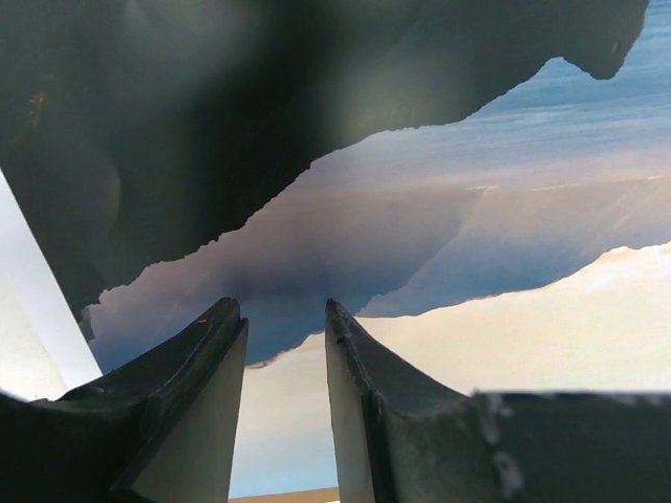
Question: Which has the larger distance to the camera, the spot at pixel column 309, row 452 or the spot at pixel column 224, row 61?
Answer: spot at pixel column 309, row 452

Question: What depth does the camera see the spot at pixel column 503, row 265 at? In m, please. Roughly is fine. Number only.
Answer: 0.16

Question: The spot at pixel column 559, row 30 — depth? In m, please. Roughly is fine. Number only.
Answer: 0.12

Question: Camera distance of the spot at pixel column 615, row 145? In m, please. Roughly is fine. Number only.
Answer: 0.14

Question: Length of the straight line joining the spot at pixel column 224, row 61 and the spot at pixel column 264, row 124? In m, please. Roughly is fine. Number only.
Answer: 0.02

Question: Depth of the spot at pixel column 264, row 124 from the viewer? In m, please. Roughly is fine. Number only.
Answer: 0.12

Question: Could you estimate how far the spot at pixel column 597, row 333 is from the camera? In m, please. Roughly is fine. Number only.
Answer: 0.18

